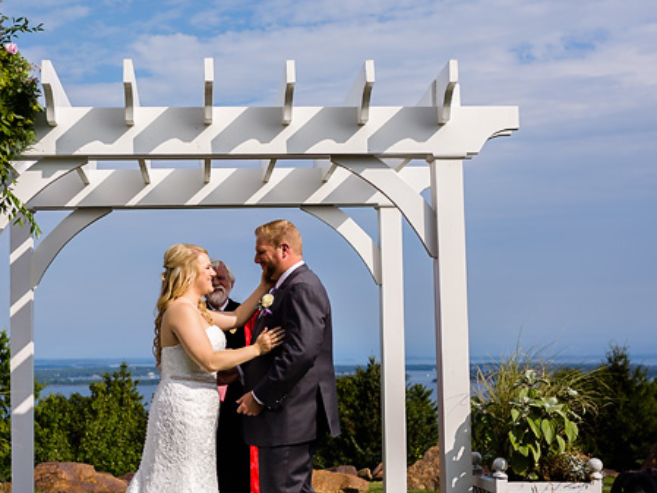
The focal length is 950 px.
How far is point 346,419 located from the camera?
12.1 metres

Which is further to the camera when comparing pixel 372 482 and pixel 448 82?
pixel 372 482

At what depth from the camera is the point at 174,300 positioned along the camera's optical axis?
511cm

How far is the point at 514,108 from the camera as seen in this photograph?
617 cm

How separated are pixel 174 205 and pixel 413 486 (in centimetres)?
510

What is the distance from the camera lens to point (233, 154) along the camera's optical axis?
5.85m

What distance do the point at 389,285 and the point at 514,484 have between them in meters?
2.58

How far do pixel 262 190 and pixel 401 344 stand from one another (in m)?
1.69

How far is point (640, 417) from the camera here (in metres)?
12.1

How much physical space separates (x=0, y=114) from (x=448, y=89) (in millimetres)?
2659

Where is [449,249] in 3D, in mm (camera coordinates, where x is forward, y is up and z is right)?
(6001, -20, 751)

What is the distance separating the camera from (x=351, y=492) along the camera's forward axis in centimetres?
1052

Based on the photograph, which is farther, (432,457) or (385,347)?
(432,457)

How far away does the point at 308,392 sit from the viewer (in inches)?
204

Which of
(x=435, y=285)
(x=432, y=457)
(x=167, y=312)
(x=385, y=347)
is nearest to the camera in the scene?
(x=167, y=312)

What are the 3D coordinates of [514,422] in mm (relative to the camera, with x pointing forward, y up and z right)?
(5790, -1057, 1113)

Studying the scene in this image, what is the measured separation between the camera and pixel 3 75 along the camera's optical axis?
540cm

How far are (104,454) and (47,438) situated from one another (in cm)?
75

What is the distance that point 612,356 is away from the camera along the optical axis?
12.2 metres

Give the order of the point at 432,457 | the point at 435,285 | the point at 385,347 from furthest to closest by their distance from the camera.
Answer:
the point at 432,457 > the point at 385,347 > the point at 435,285

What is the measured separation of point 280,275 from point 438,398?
4.65ft

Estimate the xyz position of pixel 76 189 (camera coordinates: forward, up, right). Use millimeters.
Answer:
(7488, 456, -2003)
